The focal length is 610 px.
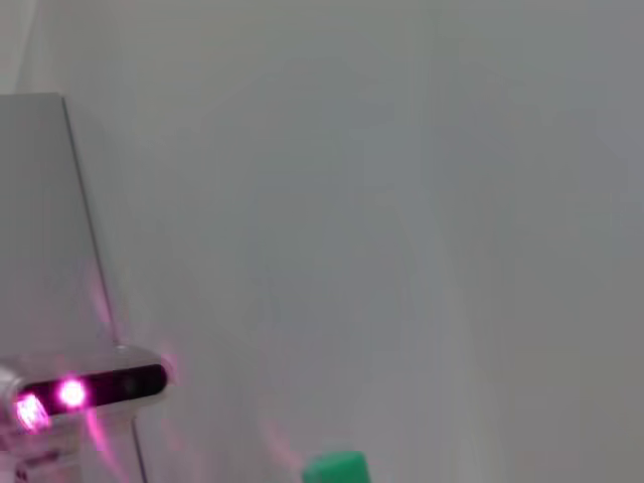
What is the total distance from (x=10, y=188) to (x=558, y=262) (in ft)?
4.019

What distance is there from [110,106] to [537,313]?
94.8cm

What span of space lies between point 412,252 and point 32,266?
1027mm

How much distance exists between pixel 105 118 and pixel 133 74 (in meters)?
0.190

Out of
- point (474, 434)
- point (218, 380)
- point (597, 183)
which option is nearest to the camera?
point (597, 183)

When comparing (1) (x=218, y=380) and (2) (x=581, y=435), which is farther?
(1) (x=218, y=380)

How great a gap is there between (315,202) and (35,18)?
1.236m

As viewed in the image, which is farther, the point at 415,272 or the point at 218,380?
the point at 218,380

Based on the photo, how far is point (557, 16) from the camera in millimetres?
405

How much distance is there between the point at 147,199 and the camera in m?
1.059

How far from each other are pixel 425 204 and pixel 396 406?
0.681ft

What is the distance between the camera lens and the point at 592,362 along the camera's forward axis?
424 mm

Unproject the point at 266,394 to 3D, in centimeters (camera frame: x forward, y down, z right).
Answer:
(81.4, 20.3, -8.4)

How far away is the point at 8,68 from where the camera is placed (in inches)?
71.78

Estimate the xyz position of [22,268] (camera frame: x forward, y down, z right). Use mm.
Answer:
(1290, 53, -642)

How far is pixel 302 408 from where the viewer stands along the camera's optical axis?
745 mm

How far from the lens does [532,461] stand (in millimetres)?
478

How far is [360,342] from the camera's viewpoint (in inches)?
24.89

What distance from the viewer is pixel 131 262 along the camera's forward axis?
1177 millimetres

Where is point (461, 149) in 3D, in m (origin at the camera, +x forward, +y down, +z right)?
(0.487, -0.075, 0.106)

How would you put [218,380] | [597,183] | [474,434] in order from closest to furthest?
[597,183]
[474,434]
[218,380]

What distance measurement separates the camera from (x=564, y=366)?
443mm

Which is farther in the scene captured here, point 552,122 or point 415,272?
point 415,272
